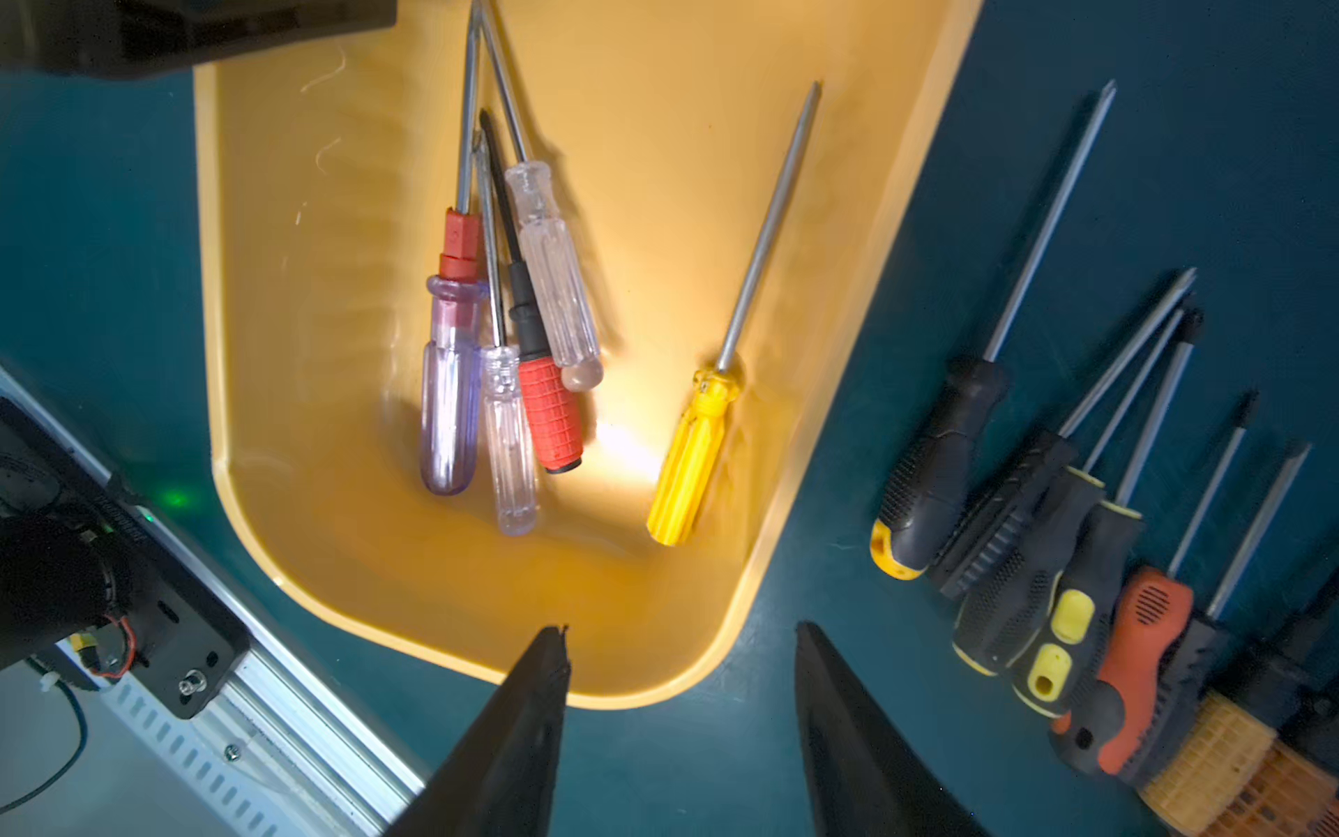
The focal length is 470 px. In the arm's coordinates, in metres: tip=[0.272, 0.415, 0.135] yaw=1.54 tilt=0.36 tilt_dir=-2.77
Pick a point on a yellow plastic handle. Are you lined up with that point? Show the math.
Yellow plastic handle: pixel (693, 464)
Where the gripper would land: (703, 509)
Offset right in the picture: about -0.004 m
Offset up in the picture: about 0.017 m
Picture right, in the arm's axes = (cos(yaw), sin(yaw)) = (cos(1.54), sin(1.54)) = (0.031, 1.000)
Picture up, in the arm's axes = (-sin(yaw), cos(yaw)) = (-1.000, 0.031)
Move = offset right * picture right + offset up * picture up = -0.004 * (0.031, 1.000) + 0.017 * (-1.000, 0.031) = (-0.017, -0.003) m
New position = tip + move = (0.272, 0.415) + (-0.017, -0.003) = (0.255, 0.412) m
Distance to move = sqrt((-0.017)^2 + (-0.003)^2) = 0.017 m
Lined up (within 0.02 m)? 0.017 < 0.02, so yes
